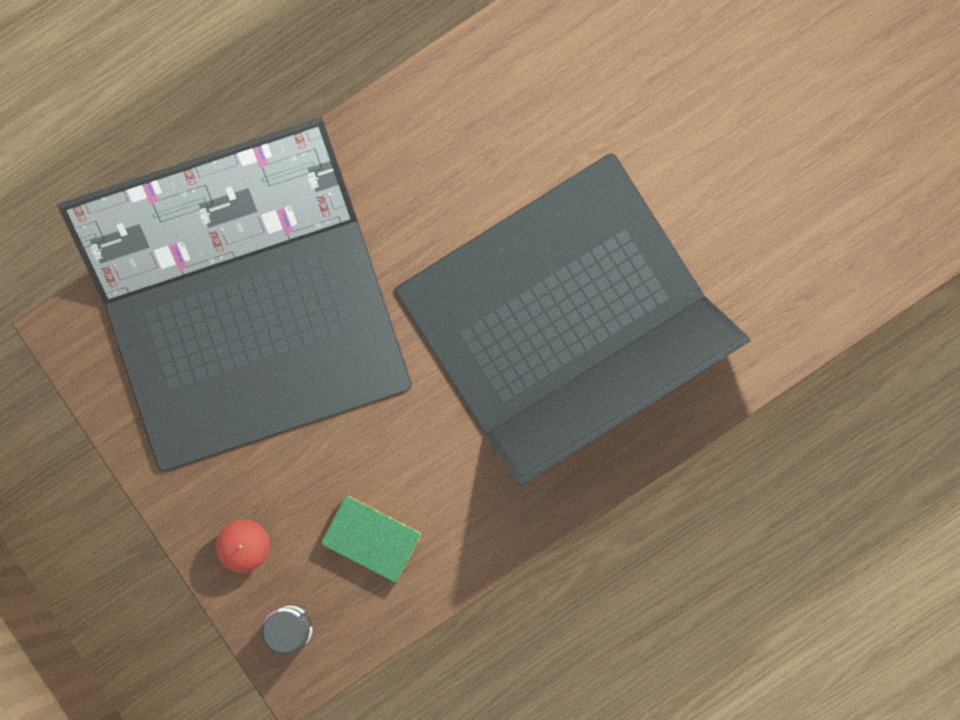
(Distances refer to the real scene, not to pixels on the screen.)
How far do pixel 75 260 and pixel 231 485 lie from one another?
2.809ft

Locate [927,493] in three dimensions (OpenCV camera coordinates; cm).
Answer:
(70.2, 20.9, 493.6)

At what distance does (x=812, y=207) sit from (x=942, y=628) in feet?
3.17

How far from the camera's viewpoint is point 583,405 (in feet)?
13.50

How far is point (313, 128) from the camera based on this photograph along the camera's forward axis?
13.309ft

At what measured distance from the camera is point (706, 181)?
424.3 centimetres

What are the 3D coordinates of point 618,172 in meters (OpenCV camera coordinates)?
(0.186, -0.252, 4.232)

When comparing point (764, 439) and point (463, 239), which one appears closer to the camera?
point (463, 239)

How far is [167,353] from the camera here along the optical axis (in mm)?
4220

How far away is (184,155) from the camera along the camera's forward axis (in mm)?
4964

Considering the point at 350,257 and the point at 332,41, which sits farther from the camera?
the point at 332,41

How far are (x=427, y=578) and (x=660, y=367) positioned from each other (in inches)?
17.16

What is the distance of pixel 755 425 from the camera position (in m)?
4.94

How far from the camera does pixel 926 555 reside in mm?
4932

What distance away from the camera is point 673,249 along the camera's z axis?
4.23 metres

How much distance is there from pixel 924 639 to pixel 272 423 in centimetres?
125.5
